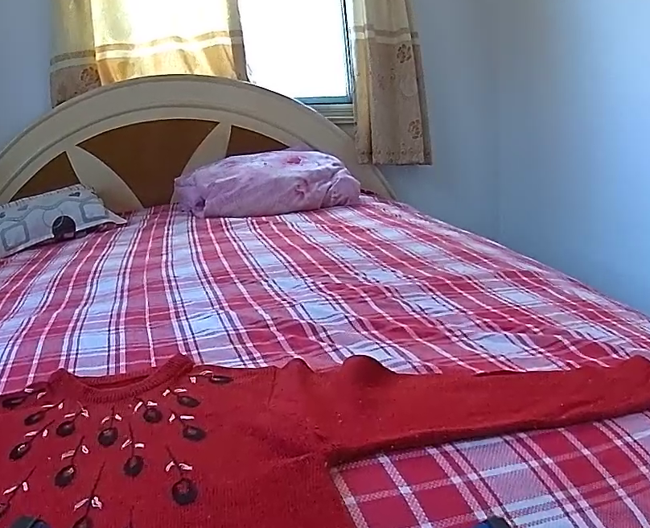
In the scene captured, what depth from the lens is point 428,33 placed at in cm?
209.3

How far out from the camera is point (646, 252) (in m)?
1.454

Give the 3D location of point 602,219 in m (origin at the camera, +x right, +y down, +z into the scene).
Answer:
(1.043, -0.221, 1.662)

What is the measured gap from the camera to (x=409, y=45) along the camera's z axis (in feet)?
6.659

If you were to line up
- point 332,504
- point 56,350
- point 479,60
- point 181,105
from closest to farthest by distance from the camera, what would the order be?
1. point 332,504
2. point 56,350
3. point 181,105
4. point 479,60

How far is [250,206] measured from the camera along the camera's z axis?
154.7 cm

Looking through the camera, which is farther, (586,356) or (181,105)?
(181,105)

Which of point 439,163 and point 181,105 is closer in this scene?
point 181,105

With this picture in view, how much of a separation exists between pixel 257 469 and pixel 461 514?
15.2 cm

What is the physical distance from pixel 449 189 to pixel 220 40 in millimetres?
1188

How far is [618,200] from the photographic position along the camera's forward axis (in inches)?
61.83

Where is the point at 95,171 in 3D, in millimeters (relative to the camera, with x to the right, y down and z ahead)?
(-902, -410, 1834)

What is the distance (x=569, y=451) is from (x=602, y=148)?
1625mm

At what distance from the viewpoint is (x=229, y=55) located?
192.7 centimetres

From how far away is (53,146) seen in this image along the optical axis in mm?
1768

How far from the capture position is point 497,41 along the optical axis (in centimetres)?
213.0

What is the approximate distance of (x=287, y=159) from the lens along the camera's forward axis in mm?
1759

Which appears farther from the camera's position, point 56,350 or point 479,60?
point 479,60

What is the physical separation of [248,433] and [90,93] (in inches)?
72.67

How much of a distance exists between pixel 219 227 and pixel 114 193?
2.437 feet

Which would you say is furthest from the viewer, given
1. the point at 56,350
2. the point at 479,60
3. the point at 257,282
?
the point at 479,60

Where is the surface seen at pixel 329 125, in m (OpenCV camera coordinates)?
(0.030, -0.592, 2.049)

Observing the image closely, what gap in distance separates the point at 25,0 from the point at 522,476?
2.310 m
